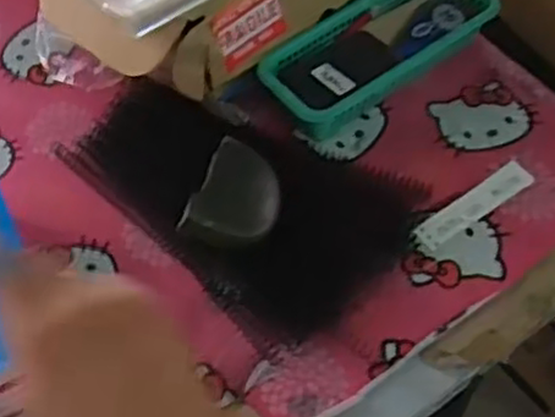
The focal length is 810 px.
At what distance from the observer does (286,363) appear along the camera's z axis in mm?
592

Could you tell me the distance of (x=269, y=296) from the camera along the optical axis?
62.4 centimetres

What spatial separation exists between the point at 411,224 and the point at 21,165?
1.108ft

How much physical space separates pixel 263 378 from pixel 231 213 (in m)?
0.127

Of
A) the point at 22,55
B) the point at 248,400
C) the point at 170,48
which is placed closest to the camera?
the point at 248,400

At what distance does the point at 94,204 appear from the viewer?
0.675m

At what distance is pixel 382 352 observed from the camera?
0.599 meters

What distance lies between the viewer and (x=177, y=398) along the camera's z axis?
34.3cm

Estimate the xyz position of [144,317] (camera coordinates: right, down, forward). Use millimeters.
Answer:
(-58, 47, 348)

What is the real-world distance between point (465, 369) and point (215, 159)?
25.0 cm

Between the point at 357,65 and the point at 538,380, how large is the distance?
2.107ft

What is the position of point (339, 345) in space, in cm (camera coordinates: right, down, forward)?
(4.6, 10.2, 60.1)

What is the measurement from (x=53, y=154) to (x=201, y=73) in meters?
0.154

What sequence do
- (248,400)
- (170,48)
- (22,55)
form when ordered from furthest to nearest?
(22,55)
(170,48)
(248,400)

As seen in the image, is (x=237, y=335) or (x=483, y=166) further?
(x=483, y=166)

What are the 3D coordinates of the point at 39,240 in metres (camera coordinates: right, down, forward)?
(-0.196, 0.026, 0.656)

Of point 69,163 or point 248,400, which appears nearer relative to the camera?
point 248,400

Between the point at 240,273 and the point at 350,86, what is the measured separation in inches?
7.30

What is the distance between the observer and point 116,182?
0.683 meters

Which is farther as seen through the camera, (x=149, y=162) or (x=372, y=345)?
(x=149, y=162)

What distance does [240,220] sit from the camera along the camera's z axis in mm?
616

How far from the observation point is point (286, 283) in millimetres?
630

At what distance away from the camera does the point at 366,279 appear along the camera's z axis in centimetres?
62.4
